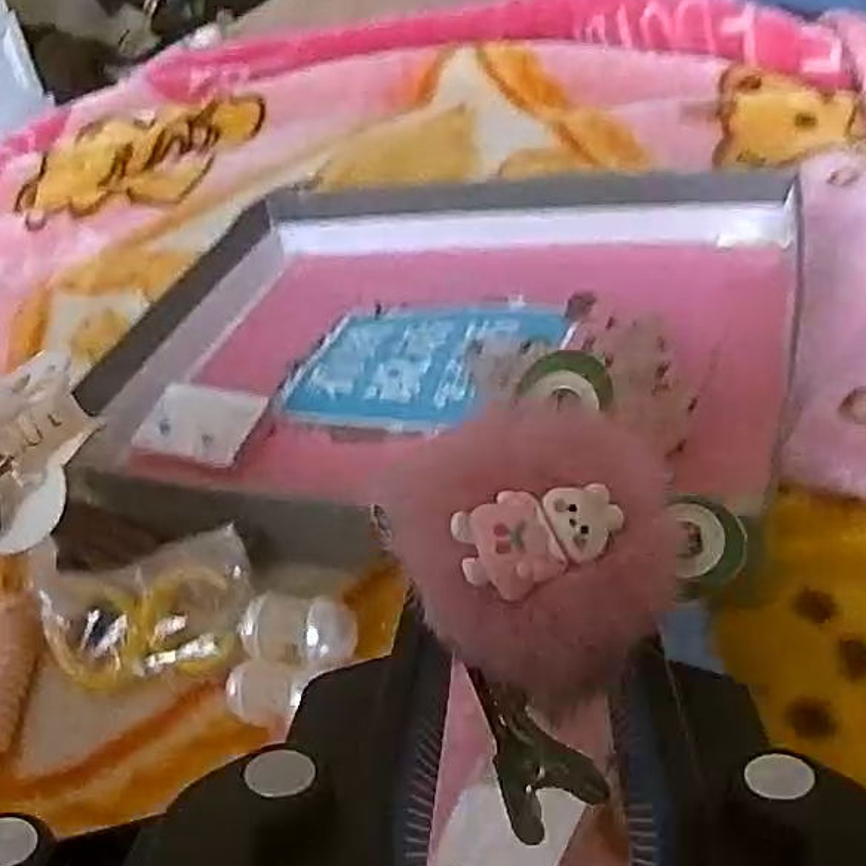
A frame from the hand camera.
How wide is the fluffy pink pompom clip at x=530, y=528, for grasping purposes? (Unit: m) Approximately 0.031 meters.
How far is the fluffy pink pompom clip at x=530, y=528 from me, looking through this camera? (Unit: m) Roughly 0.097 meters.
